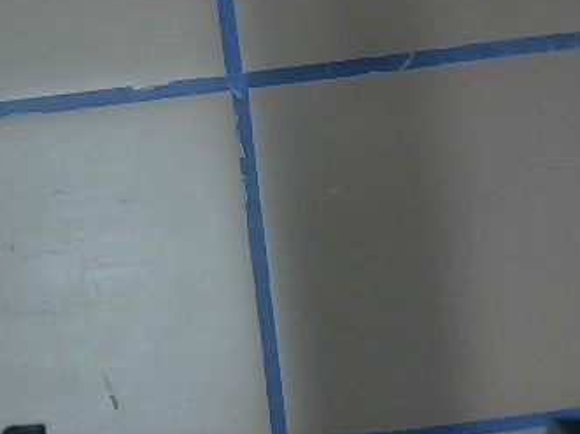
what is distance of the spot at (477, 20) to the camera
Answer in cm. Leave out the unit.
48.9

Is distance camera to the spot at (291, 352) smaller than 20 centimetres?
No.

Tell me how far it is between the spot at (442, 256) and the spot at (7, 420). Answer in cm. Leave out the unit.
29.7

